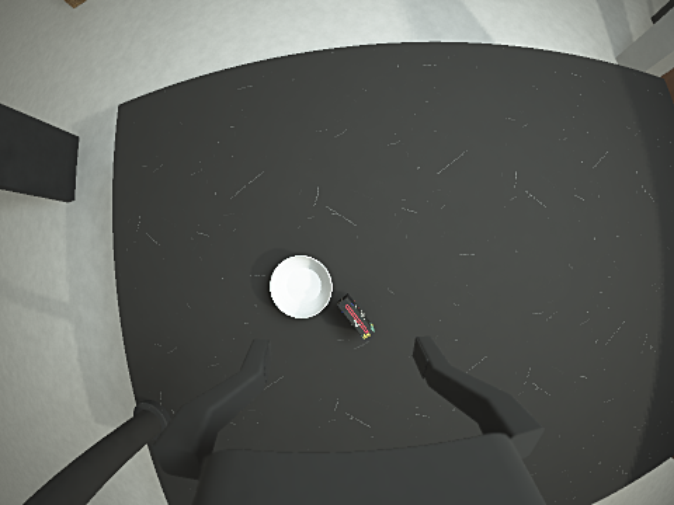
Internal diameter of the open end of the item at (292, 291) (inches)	3.7
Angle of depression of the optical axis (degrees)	86
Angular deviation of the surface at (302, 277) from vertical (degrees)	89
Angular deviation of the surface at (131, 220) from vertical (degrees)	90
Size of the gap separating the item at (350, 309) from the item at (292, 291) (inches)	0.5
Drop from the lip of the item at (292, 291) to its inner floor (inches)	1.2
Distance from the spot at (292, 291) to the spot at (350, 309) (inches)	4.2
